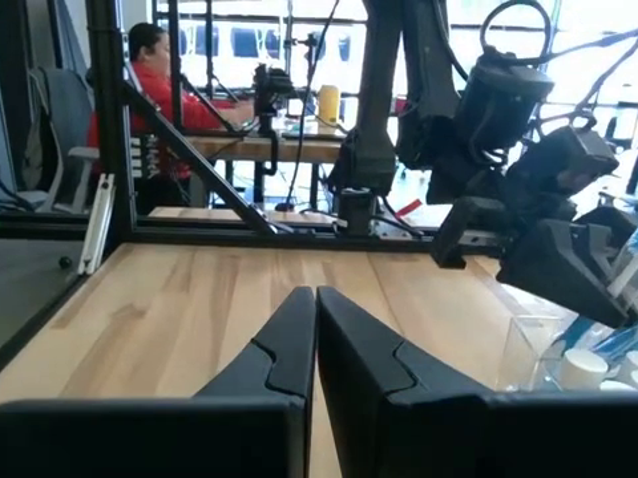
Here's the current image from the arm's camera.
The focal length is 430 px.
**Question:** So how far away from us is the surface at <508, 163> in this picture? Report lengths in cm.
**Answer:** 38.2

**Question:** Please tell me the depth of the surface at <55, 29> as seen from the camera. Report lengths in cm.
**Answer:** 304.8

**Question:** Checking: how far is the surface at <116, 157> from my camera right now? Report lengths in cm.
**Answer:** 57.3

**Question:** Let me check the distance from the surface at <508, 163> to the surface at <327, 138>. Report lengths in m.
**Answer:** 1.467

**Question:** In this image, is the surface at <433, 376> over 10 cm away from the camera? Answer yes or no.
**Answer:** no

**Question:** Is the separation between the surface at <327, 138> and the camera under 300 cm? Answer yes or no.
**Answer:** yes

